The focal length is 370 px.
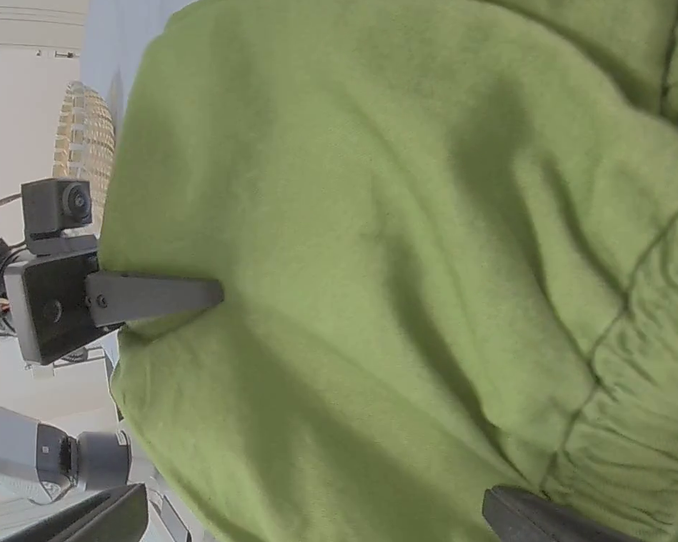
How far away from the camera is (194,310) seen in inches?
6.70

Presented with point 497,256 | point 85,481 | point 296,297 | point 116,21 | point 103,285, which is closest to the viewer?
point 497,256

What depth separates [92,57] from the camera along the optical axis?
73.5 centimetres

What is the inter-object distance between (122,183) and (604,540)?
0.22 meters

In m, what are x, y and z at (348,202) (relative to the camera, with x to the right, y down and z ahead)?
(0.003, -0.023, 0.123)

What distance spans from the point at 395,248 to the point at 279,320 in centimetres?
6.0

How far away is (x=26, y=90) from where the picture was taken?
238.7 centimetres

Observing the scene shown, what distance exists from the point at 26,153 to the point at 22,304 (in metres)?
3.66

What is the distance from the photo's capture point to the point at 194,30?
13.6 cm

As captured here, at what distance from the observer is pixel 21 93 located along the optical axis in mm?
2366

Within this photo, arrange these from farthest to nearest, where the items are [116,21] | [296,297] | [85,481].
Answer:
1. [116,21]
2. [85,481]
3. [296,297]

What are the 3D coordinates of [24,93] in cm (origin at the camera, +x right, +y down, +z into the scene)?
(-263.4, -161.5, 238.4)

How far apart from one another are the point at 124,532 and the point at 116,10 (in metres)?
0.81

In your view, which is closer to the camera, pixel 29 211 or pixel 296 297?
pixel 296 297

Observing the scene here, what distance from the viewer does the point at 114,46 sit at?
517mm

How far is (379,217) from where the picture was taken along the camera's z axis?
0.387 feet

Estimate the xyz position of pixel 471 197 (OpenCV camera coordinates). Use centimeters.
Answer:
(3.5, -2.0, 9.6)

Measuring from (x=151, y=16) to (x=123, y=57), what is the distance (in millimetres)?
137

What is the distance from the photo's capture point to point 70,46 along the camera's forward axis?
1745 mm

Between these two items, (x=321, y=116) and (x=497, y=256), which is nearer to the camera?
(x=497, y=256)

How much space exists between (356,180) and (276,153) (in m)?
0.04

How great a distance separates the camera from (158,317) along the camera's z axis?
17.4cm
